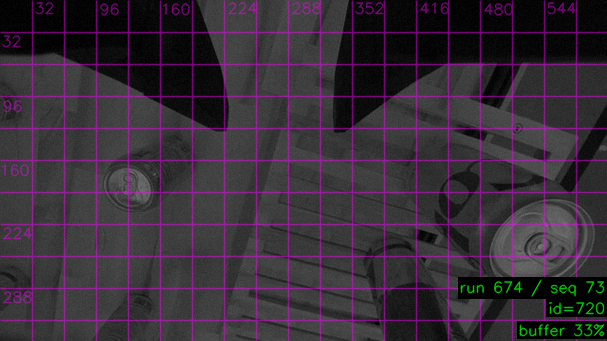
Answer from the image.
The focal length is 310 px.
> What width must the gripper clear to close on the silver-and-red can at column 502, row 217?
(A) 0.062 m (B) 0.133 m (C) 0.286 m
A
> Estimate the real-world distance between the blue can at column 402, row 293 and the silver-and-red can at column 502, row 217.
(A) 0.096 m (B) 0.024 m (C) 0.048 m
A
